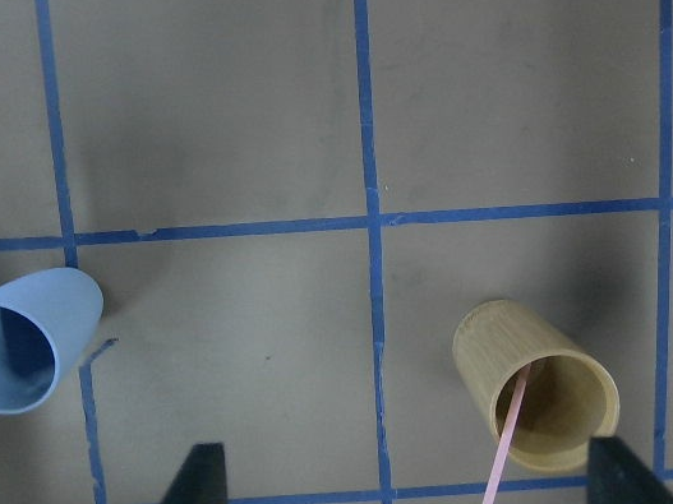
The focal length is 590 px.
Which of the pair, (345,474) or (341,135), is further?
(345,474)

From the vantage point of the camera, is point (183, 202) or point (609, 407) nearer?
point (609, 407)

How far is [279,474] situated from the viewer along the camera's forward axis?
20.25 inches

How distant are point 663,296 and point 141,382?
1.441 ft

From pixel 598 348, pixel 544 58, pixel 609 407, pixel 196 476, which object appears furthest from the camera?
pixel 598 348

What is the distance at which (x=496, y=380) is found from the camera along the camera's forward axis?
1.223 ft

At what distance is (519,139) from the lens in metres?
0.46

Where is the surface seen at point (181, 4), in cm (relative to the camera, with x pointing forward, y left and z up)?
(45.2, 11.7, 18.8)

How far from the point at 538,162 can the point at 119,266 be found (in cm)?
34.6

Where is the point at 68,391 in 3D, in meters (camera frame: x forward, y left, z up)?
(0.505, 0.223, -0.116)

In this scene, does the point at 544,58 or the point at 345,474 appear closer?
the point at 544,58

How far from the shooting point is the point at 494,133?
0.46 metres

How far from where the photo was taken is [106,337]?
497 millimetres

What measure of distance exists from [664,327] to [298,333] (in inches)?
12.03

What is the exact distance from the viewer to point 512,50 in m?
0.45

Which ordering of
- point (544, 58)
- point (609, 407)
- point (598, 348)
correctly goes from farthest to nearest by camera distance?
1. point (598, 348)
2. point (544, 58)
3. point (609, 407)

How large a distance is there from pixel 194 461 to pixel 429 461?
0.41 meters

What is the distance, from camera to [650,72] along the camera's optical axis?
1.485 ft

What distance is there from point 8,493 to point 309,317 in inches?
11.91

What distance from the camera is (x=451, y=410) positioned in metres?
0.50

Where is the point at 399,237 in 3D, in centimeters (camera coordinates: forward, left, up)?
(47.9, -5.1, 1.1)

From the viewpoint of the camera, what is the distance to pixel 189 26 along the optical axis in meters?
0.45

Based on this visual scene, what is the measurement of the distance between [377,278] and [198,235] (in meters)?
0.15
